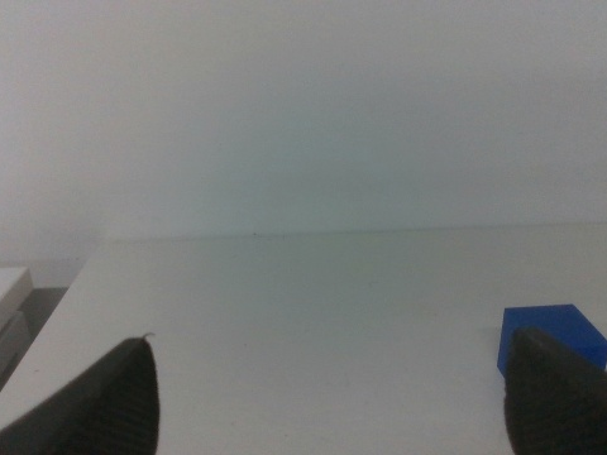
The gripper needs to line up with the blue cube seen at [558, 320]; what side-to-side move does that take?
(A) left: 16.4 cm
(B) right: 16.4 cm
(B) right: 16.4 cm
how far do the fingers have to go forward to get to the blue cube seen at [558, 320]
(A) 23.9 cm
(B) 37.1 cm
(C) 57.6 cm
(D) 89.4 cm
(A) 23.9 cm
